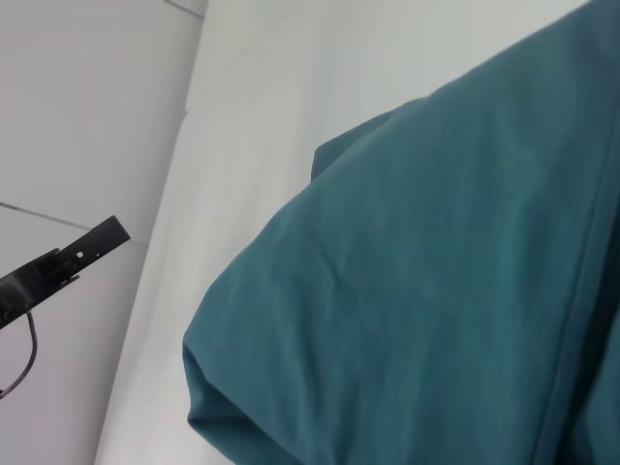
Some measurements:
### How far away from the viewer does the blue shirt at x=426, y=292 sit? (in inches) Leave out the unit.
8.5

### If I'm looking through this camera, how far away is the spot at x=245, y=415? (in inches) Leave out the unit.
10.8

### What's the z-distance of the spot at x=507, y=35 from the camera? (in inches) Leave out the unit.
11.7

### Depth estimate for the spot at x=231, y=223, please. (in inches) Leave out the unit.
22.9

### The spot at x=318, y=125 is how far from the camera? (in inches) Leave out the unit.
18.3

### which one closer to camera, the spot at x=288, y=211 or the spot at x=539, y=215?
spot at x=539, y=215

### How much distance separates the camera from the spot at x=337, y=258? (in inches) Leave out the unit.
9.5

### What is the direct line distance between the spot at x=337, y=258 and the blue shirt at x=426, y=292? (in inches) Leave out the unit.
1.7

